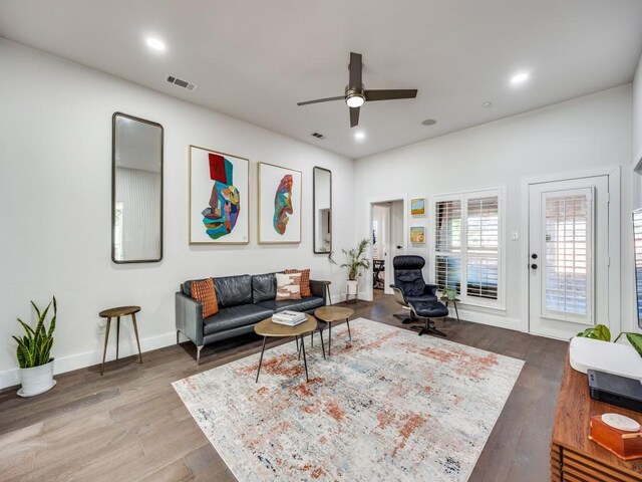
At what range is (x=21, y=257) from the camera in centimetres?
260

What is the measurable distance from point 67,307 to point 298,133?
395 centimetres

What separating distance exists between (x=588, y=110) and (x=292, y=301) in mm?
4710

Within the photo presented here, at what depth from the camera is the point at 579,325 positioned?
11.7 feet

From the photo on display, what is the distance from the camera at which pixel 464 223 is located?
4.61 meters

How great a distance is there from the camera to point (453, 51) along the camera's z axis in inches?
107

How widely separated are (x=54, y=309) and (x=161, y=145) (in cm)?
213

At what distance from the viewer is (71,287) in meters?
2.85

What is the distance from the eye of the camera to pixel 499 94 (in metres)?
3.50

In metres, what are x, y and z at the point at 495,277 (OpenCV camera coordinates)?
(2.77, 0.58, 4.30)

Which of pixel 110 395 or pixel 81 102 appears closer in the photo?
pixel 110 395

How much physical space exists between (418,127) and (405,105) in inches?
33.4

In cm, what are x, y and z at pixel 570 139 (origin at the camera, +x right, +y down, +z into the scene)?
(336, -137, 364)

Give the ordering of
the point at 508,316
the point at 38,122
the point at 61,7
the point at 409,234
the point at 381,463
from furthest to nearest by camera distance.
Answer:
the point at 409,234 → the point at 508,316 → the point at 38,122 → the point at 61,7 → the point at 381,463

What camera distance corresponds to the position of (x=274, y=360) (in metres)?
3.03

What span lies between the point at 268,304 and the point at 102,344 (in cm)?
190

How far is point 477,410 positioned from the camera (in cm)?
220

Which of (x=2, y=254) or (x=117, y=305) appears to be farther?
(x=117, y=305)

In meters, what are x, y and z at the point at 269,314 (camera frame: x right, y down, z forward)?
(-0.69, 0.98, 3.59)

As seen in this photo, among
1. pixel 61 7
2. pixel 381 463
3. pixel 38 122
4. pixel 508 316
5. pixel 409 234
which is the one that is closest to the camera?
pixel 381 463

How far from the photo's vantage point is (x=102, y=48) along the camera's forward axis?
8.80 feet

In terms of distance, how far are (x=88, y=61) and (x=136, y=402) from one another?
3446 millimetres

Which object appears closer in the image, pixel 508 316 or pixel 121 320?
pixel 121 320
